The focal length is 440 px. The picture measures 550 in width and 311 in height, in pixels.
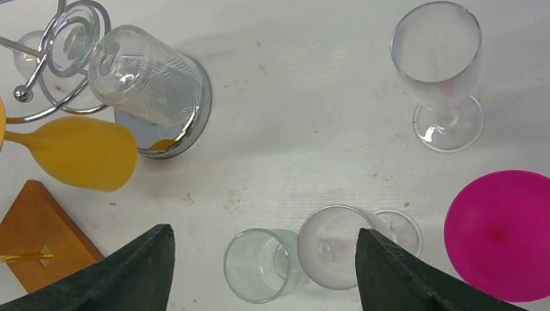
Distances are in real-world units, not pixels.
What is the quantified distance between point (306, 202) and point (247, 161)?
92mm

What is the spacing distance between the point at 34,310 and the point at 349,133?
450mm

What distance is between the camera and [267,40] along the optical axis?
0.562m

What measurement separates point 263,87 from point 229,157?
3.83 inches

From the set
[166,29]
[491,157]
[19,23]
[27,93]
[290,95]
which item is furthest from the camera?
[19,23]

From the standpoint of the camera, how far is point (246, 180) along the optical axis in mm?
542

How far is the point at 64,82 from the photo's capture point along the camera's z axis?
0.321 meters

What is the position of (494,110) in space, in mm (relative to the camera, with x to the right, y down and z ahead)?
(221, -45, 448)

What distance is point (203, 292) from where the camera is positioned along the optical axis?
1.767ft

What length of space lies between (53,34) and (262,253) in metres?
0.244

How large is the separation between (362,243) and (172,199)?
1.549ft

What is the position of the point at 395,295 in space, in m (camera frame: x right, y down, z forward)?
(0.028, 0.032, 0.101)

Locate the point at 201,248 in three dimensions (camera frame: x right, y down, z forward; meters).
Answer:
(-0.092, 0.117, 0.550)

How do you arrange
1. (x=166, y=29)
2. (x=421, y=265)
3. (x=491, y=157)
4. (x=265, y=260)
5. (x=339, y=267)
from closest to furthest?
(x=421, y=265) → (x=339, y=267) → (x=265, y=260) → (x=491, y=157) → (x=166, y=29)

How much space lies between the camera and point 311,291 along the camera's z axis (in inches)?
19.17

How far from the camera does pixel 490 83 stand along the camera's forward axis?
0.454 meters

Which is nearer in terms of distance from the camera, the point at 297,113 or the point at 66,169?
the point at 66,169

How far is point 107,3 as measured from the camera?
67.9 cm

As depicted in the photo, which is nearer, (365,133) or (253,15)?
(365,133)

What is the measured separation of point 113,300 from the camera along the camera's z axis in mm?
89

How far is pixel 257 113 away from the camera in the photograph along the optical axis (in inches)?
21.71

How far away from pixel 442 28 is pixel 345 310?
315 millimetres

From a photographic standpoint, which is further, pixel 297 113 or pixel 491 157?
pixel 297 113
